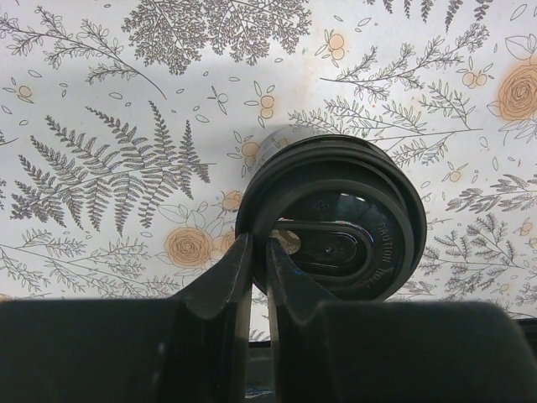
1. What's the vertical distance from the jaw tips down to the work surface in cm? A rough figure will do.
11 centimetres
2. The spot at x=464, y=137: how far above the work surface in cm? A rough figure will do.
0 centimetres
